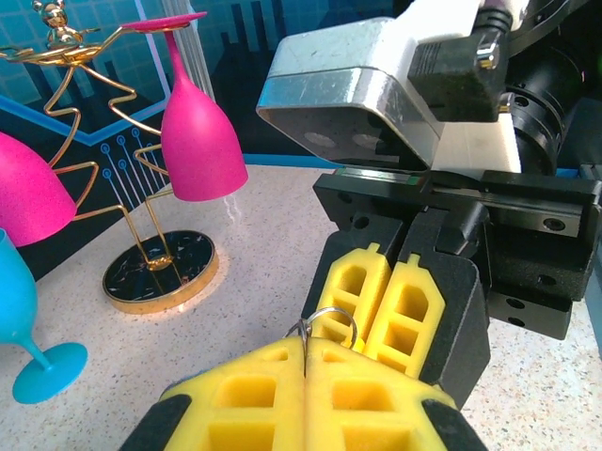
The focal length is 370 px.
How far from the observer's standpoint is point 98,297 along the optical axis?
1.625ft

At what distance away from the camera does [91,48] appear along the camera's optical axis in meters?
0.362

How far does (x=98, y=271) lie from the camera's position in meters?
0.547

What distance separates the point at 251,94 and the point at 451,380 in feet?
2.498

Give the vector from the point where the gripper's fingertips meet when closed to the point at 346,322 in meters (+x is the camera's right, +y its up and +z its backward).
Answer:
(0.015, 0.000, -0.034)

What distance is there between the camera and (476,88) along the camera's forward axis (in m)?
0.087

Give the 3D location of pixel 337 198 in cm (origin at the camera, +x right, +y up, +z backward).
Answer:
(1.5, 1.1, -15.2)

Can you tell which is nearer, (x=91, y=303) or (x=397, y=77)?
(x=397, y=77)

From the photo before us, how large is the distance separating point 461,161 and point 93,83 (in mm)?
655

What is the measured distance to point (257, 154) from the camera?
859 millimetres

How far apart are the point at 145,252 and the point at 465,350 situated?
50.3 centimetres

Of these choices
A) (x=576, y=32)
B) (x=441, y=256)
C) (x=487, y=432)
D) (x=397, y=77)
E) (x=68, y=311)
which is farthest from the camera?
(x=68, y=311)

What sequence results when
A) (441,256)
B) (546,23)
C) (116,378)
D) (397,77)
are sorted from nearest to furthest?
(397,77), (441,256), (546,23), (116,378)

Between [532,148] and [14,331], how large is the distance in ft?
1.414

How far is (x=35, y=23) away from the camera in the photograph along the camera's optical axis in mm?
514

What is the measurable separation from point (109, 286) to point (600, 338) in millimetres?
554

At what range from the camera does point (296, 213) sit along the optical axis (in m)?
0.603

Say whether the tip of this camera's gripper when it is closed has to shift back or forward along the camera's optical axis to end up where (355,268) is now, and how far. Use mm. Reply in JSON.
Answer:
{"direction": "forward", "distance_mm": 36}

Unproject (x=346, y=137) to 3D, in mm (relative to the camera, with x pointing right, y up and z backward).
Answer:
(14, 26, -110)

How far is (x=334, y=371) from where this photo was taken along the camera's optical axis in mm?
73

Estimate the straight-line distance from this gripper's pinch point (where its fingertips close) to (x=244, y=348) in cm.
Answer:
32.1

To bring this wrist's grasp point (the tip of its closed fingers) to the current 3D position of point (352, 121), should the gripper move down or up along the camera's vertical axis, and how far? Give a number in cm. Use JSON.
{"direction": "up", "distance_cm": 6.1}

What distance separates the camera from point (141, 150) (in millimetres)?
435

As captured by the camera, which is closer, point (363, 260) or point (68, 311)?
point (363, 260)

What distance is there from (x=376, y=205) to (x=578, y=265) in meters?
0.067

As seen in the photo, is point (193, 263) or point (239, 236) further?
point (239, 236)

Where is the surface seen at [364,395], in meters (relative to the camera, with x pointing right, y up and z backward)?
(0.013, -0.034, -0.072)
